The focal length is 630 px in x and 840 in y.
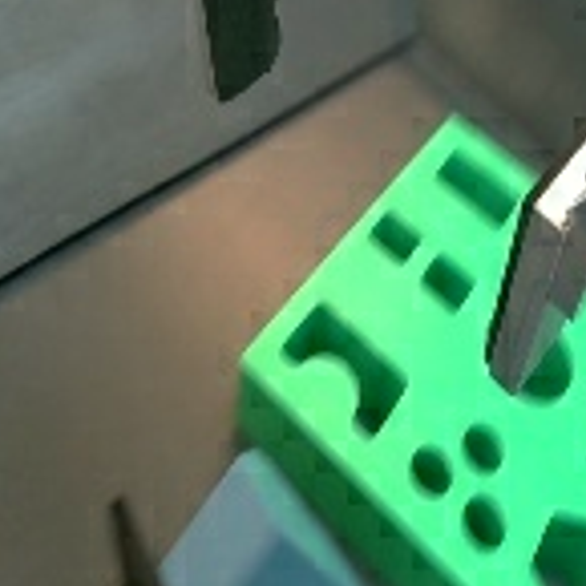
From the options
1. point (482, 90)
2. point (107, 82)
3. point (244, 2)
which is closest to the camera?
point (244, 2)

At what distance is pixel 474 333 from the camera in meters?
0.36

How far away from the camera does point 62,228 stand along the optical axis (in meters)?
0.41

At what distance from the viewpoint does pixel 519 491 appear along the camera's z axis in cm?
31.3

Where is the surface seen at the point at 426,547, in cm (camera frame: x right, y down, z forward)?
(6.3, 9.0, 29.2)

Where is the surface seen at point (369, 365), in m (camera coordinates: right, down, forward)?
(0.044, 0.031, 0.354)

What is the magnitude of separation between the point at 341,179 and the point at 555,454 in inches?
8.95

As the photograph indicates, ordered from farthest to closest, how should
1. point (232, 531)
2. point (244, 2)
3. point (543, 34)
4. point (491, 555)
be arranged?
point (543, 34), point (491, 555), point (232, 531), point (244, 2)

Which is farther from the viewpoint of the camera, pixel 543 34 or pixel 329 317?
pixel 543 34

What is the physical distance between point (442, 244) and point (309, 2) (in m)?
0.21

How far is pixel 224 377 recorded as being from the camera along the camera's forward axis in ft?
1.25

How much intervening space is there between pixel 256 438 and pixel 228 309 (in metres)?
0.08

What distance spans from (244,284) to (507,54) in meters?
0.28

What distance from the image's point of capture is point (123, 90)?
432 mm

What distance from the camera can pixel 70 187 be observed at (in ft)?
1.35

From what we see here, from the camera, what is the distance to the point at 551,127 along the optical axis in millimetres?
518

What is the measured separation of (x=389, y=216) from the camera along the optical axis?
40.2 centimetres

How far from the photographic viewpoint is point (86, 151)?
41.8cm

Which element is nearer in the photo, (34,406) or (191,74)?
(34,406)

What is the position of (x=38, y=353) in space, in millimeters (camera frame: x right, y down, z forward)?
(-147, 27, 375)

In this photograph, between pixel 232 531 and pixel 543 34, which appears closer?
pixel 232 531

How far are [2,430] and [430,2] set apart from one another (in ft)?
1.45

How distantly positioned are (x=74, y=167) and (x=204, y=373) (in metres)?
0.13
